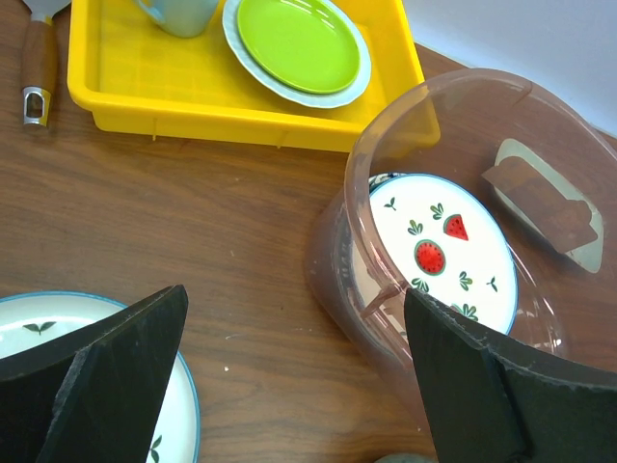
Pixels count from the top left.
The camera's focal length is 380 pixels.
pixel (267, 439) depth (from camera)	314 mm
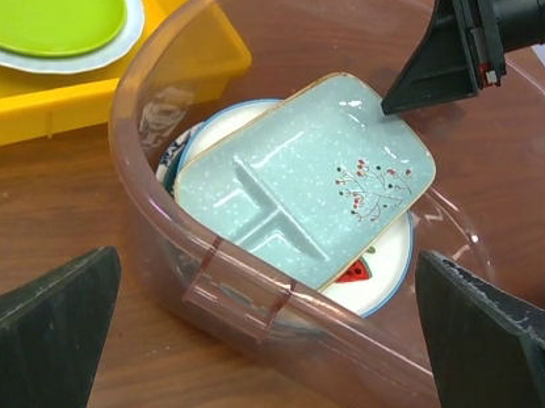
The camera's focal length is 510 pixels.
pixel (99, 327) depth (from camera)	136 mm
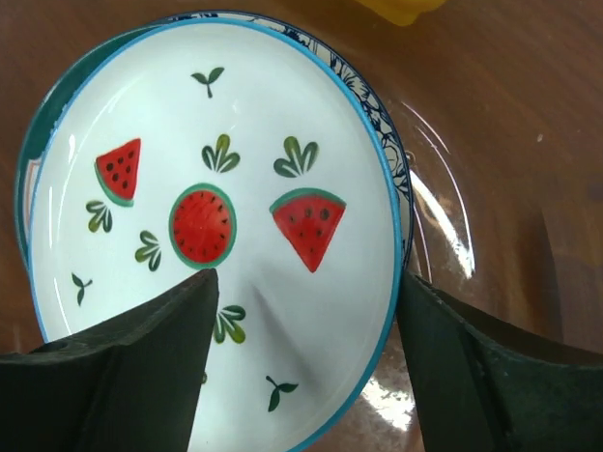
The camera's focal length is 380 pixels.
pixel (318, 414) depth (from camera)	161 mm
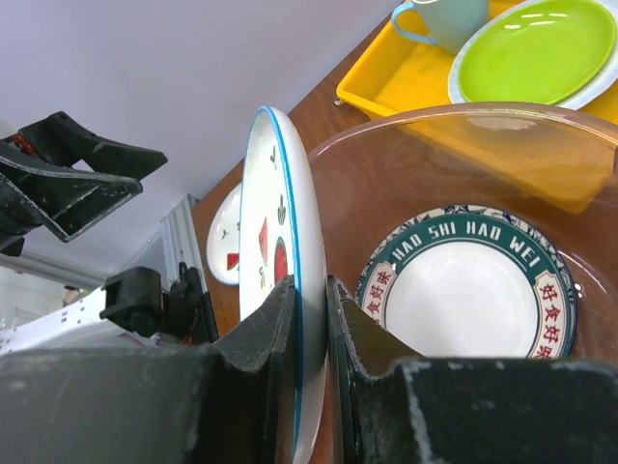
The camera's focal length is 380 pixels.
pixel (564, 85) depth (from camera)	378 mm
